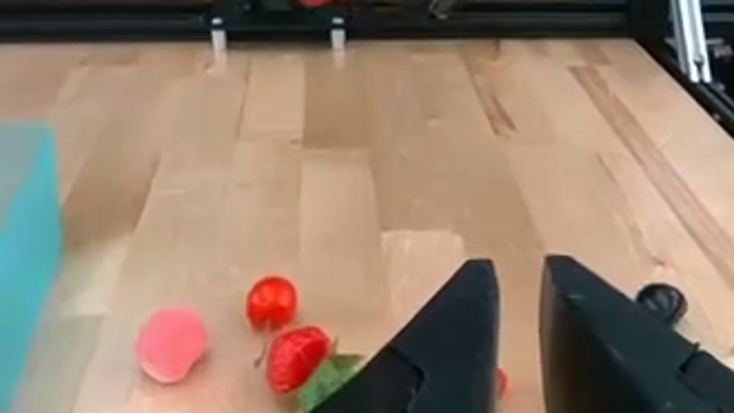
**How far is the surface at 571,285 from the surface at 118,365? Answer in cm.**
29.6cm

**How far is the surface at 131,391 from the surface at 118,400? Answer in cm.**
0.7cm

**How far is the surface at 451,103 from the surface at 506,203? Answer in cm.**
14.3cm

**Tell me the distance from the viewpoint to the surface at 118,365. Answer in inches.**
13.6in

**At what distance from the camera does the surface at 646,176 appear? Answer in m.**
0.480m

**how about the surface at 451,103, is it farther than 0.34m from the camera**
yes

